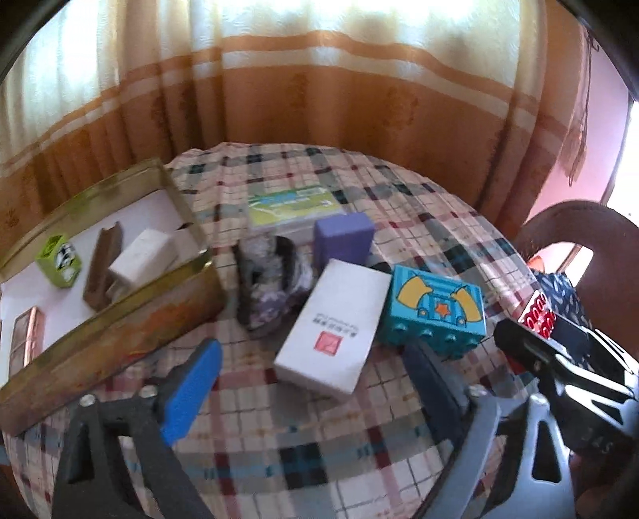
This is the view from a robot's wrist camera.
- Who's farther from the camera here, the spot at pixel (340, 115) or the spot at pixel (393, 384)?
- the spot at pixel (340, 115)
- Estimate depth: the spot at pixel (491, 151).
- 0.309 meters
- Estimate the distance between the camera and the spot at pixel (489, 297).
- 0.159 meters
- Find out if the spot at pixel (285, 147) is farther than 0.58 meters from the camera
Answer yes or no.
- no
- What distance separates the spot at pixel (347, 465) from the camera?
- 0.096 meters
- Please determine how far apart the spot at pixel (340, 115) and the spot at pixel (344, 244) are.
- 0.323 meters
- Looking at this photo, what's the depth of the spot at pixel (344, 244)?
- 0.156 meters
